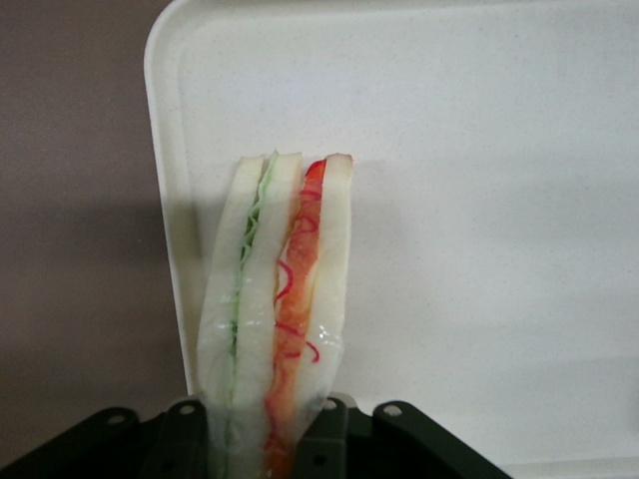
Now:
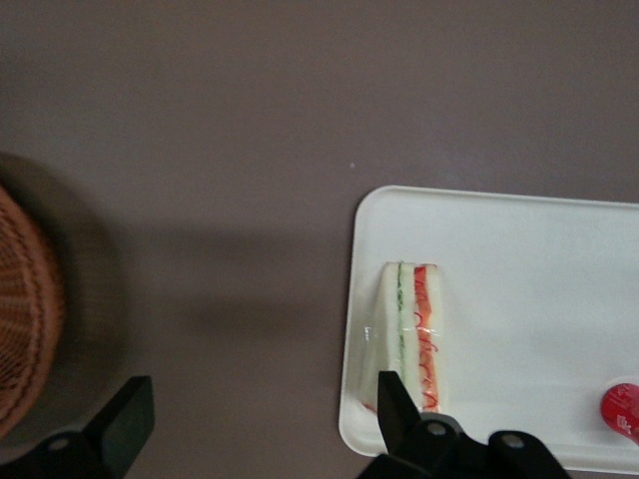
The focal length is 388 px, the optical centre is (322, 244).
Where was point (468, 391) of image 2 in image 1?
[436, 387]
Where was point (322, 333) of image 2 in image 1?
[149, 318]
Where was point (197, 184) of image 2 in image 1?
out of view
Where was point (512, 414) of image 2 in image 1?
[521, 416]
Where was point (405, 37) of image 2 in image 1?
out of view
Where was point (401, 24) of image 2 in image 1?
out of view
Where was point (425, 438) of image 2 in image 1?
on the gripper
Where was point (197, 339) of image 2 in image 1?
out of view
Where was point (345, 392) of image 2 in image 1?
hidden
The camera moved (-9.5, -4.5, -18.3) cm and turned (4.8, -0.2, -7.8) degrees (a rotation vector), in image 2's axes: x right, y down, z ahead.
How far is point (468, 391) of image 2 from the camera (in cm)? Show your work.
Same point in image 1: (436, 387)
Lens distortion: small
Without the rotation = (436, 387) rotated by (-4.8, 0.2, 7.8) degrees = (418, 440)
Disparity in x = 418 - 468 = -50 px
Pixels from centre = 418 - 322 = 96 px
Depth = (focal length * move right - pixels from centre * move ahead) / disparity = (388 * (-9.5) - 96 * (-18.3)) / (-50) = (-3686 - (-1756.8)) / (-50) = -1929.2 / (-50) = 38.6 cm
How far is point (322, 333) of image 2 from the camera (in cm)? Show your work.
Same point in image 1: (149, 318)
Lens distortion: small
Without the rotation = (149, 318) rotated by (-4.8, 0.2, 7.8) degrees = (137, 327)
Disparity in x = 137 - 322 = -185 px
Pixels from centre = 137 - 322 = -185 px
Depth = (focal length * move right - pixels from centre * move ahead) / disparity = (388 * (-9.5) - (-185) * (-18.3)) / (-185) = (-3686 - 3385.5) / (-185) = -7071.5 / (-185) = 38.2 cm
